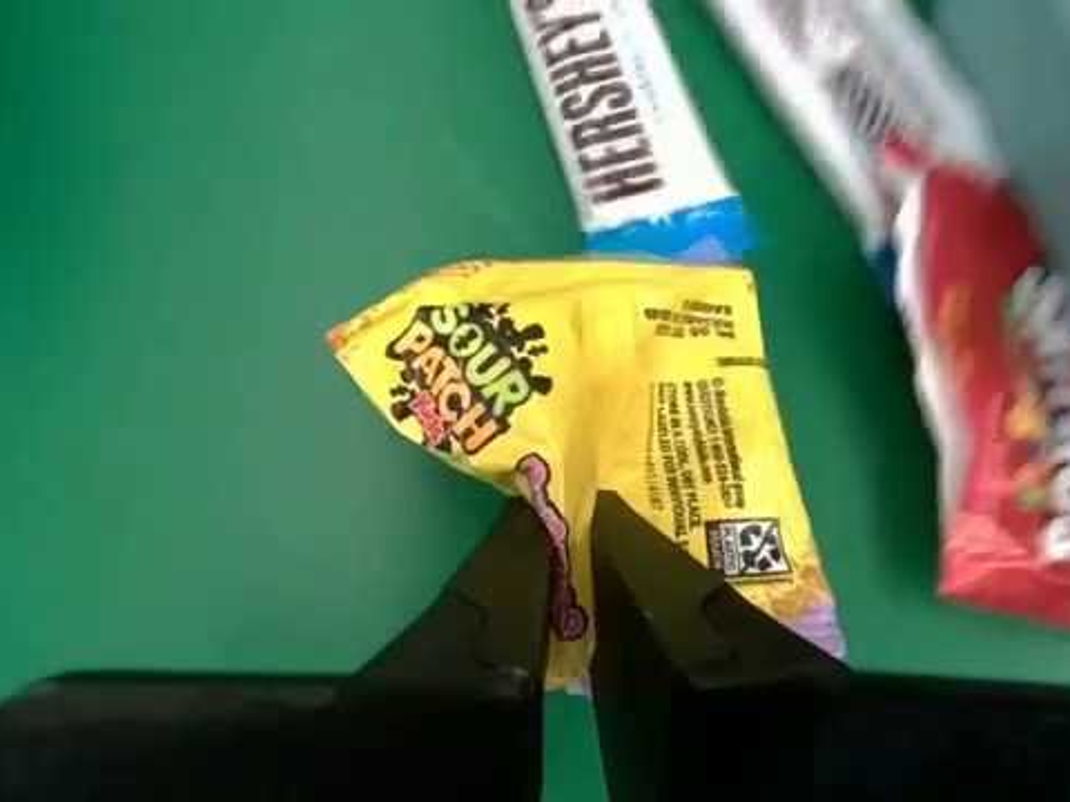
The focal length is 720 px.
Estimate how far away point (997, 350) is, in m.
0.13
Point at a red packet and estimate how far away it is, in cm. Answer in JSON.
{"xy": [1035, 448], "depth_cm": 12.8}
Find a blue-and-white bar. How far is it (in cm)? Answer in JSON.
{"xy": [618, 112], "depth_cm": 14.3}
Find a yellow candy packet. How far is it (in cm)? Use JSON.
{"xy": [591, 424], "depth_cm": 10.7}
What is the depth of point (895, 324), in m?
0.14
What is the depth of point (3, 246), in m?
0.15
